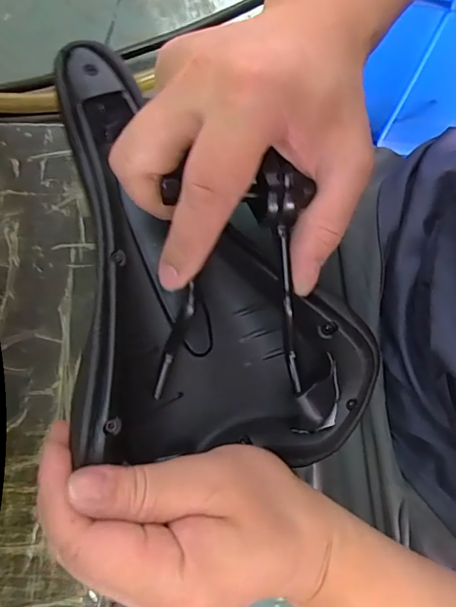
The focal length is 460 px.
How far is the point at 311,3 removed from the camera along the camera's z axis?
0.721ft

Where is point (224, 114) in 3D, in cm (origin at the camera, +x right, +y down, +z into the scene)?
(-0.1, -7.3, 17.8)

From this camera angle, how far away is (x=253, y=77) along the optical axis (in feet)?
0.578

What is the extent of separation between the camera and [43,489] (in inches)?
7.55

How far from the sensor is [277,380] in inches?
10.20

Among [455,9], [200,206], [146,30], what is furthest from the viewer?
[455,9]

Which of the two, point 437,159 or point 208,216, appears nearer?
point 208,216

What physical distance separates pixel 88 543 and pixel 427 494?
1.012ft

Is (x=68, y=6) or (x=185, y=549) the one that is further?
(x=68, y=6)

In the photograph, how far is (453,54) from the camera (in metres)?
0.466

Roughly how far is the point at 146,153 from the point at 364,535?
0.204 meters

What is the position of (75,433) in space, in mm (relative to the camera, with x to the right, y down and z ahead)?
(-66, 56, 201)

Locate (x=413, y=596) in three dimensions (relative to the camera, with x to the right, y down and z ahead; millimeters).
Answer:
(83, 132, 208)

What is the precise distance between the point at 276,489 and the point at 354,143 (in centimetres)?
16.1

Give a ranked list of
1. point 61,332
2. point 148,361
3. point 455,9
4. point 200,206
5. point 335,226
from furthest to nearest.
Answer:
point 455,9 > point 61,332 > point 148,361 > point 335,226 > point 200,206

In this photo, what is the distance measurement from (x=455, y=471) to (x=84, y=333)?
0.298m

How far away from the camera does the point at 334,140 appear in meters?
0.205

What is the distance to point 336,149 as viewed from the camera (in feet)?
0.677

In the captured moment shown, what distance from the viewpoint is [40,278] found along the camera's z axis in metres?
0.279

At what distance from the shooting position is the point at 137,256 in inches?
9.88

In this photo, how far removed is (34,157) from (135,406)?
0.173 metres

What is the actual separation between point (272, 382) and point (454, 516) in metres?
0.232
